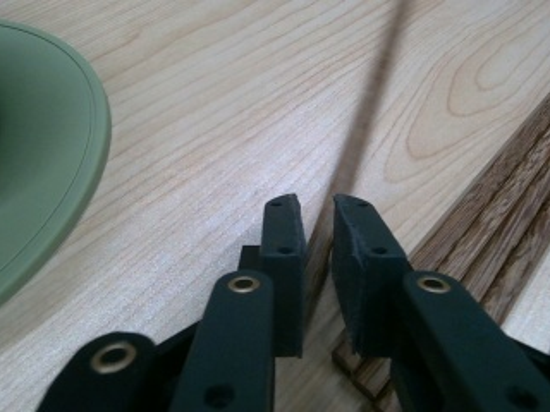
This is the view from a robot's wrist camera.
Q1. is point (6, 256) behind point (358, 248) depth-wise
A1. yes

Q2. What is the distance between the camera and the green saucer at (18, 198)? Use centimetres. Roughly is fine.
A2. The camera is separated from the green saucer at (18, 198) by 13 centimeters.

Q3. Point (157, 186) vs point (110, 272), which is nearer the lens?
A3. Out of point (157, 186) and point (110, 272), closest to the camera is point (110, 272).

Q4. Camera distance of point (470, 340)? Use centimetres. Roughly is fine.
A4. From the look of it, point (470, 340) is 6 centimeters from the camera.

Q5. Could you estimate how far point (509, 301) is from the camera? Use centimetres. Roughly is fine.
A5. From the look of it, point (509, 301) is 13 centimeters from the camera.

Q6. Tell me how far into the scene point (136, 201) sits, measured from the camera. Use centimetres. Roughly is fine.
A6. Relative to the camera, point (136, 201) sits at a depth of 14 centimeters.

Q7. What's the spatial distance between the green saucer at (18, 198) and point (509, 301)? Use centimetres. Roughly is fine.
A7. The straight-line distance between the green saucer at (18, 198) and point (509, 301) is 17 centimeters.

